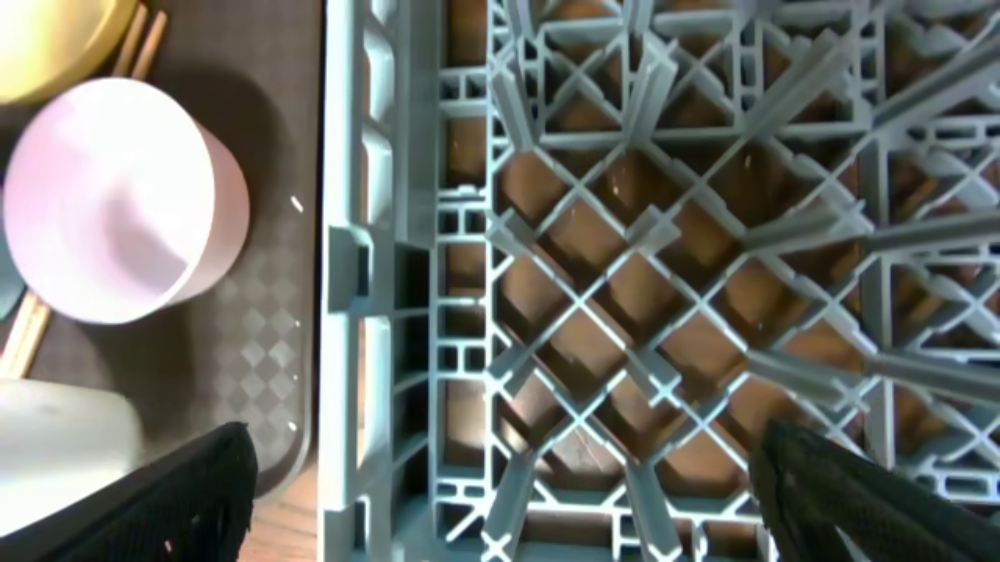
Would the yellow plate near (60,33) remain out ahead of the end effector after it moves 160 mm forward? Yep
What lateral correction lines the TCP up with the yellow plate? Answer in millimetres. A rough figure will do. Left by 263 mm
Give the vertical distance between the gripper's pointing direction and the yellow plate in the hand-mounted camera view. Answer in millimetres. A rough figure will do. Up by 80 mm
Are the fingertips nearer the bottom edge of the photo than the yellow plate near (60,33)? Yep
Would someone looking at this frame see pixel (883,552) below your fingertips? Yep
